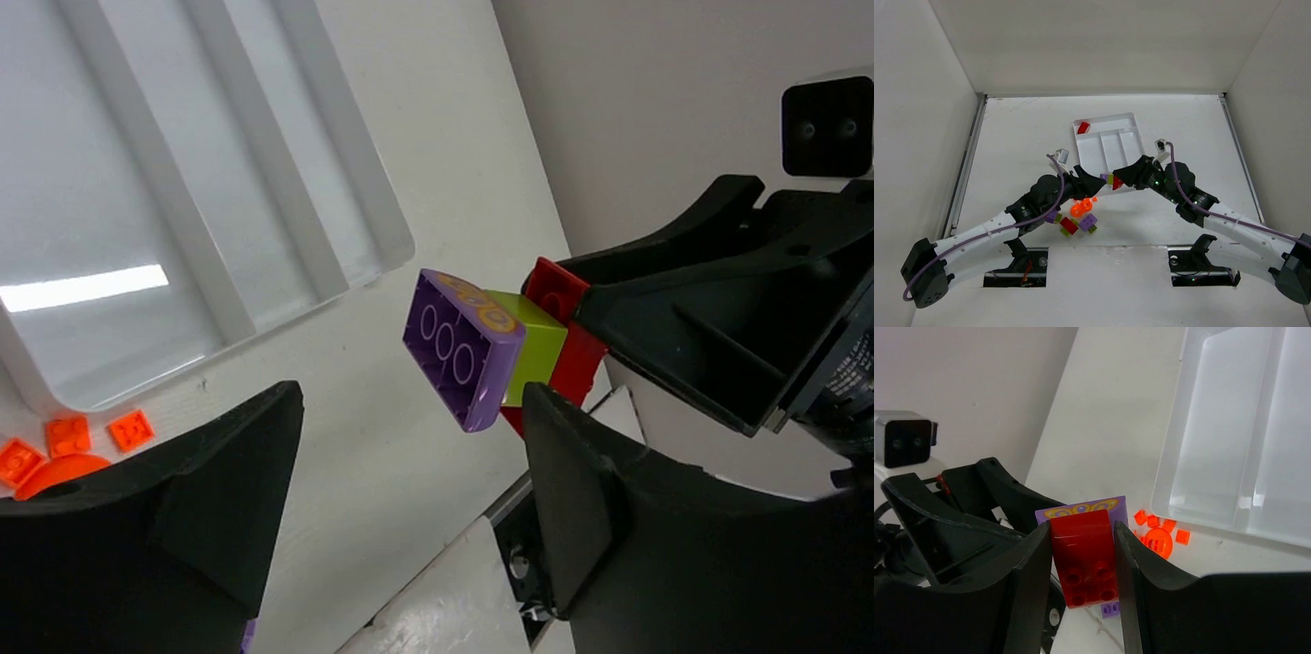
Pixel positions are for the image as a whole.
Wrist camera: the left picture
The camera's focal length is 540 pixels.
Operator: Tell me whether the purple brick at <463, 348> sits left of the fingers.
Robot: No.
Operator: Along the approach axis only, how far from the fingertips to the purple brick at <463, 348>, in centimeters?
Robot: 2.4 cm.
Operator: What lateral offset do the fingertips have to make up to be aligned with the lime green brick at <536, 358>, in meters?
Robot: Right: 0.038 m.
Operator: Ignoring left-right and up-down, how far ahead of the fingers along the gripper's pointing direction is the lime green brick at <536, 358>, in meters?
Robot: 0.025 m.
